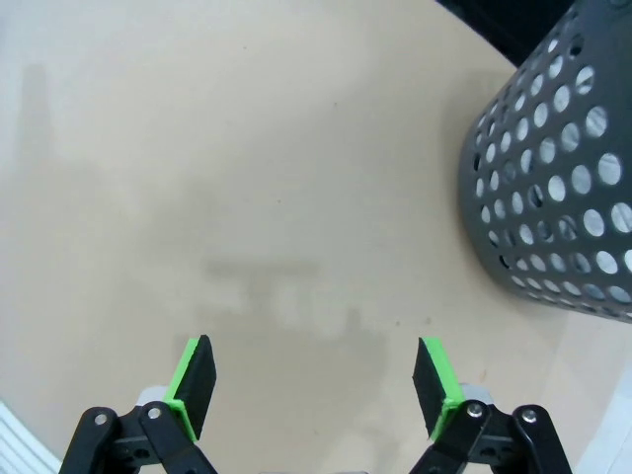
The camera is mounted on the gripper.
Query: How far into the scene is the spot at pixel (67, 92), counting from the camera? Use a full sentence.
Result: The z-distance from the camera to the spot at pixel (67, 92) is 0.240 m.
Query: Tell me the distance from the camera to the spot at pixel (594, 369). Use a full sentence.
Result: In this image, the depth of the spot at pixel (594, 369) is roughly 0.303 m.
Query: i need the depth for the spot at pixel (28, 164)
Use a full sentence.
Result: From the viewpoint of this photo, the spot at pixel (28, 164) is 0.228 m away.
